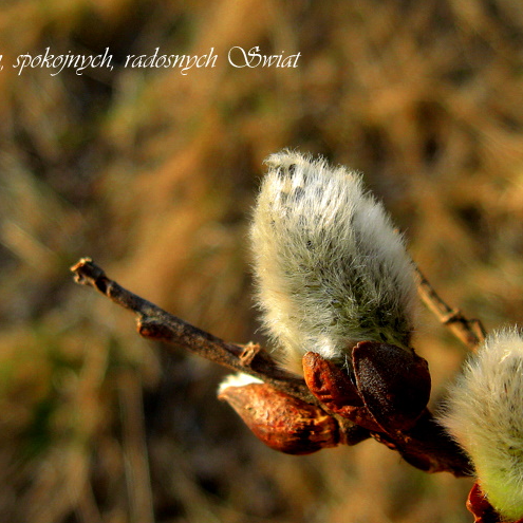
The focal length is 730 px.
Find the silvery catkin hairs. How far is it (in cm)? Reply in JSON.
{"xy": [327, 262], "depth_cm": 6.3}
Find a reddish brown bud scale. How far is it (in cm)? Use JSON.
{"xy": [283, 419], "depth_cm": 6.4}
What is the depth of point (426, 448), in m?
0.063
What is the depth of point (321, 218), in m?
0.061
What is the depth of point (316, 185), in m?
0.062
